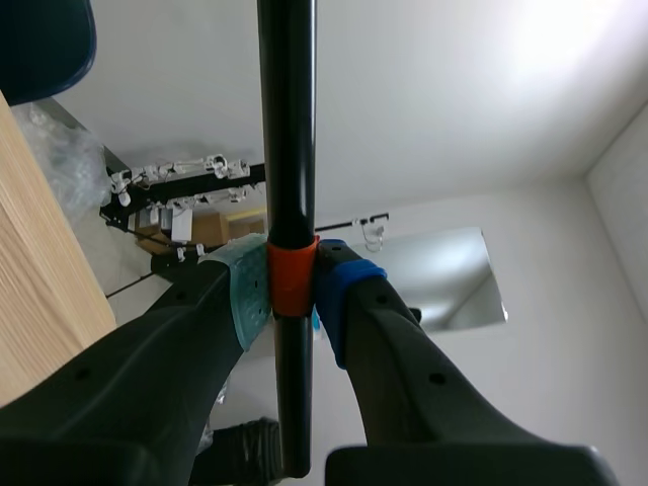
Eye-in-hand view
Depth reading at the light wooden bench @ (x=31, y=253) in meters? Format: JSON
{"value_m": 0.43}
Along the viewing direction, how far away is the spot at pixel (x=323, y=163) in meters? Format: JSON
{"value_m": 1.97}
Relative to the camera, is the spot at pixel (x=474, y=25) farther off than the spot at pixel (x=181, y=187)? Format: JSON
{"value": false}
